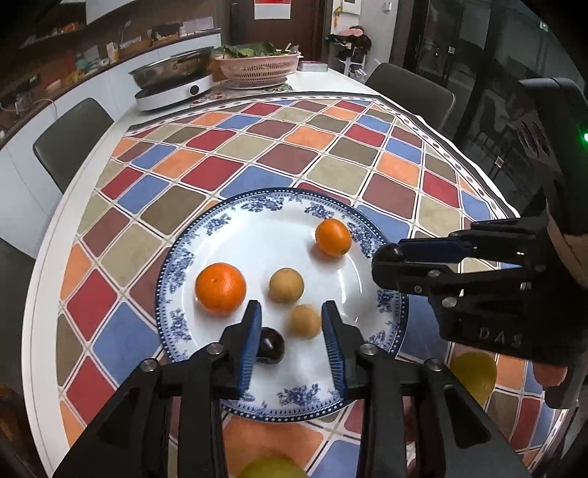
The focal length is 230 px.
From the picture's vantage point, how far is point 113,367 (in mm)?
137

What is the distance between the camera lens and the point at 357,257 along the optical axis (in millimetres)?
204

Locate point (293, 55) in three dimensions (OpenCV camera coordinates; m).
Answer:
(0.004, -0.516, 0.436)

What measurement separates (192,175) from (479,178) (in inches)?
20.56

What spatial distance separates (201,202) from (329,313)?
0.682 ft

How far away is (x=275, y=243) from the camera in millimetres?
213

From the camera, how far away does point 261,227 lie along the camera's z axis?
22.3cm

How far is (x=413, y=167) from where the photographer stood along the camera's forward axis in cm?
31.1

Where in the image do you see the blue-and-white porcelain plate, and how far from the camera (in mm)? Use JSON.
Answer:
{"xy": [257, 206], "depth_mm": 231}

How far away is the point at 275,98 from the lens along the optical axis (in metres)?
0.464

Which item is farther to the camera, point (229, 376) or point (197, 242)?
point (197, 242)

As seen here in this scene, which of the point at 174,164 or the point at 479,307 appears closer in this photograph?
the point at 479,307

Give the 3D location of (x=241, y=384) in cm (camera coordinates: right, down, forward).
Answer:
(-1.7, 4.4, 6.5)

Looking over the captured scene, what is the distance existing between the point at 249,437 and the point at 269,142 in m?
0.370

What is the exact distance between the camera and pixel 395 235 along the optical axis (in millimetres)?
229

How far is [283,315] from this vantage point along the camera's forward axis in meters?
0.175

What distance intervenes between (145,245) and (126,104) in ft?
4.758

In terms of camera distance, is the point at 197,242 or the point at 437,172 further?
the point at 437,172

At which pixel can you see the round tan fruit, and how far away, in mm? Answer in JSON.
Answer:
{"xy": [305, 320], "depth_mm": 156}
